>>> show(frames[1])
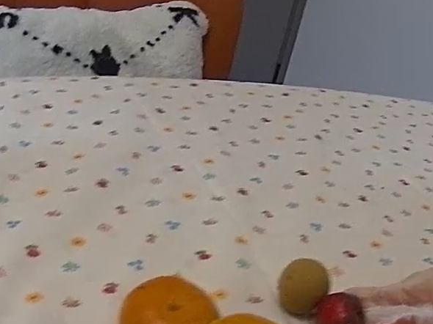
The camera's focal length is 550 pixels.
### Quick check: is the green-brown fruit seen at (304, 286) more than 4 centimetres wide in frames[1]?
no

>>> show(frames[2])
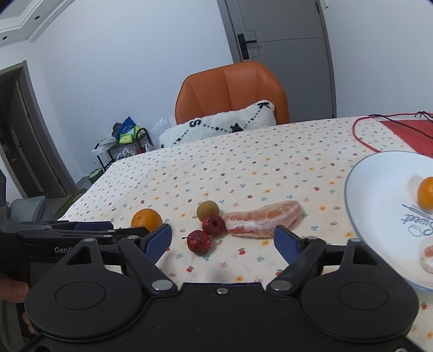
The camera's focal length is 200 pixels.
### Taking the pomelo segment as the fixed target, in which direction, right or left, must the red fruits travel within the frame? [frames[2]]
right

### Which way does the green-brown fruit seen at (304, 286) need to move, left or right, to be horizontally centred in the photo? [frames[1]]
left

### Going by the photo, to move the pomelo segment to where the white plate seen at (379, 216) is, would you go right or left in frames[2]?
right

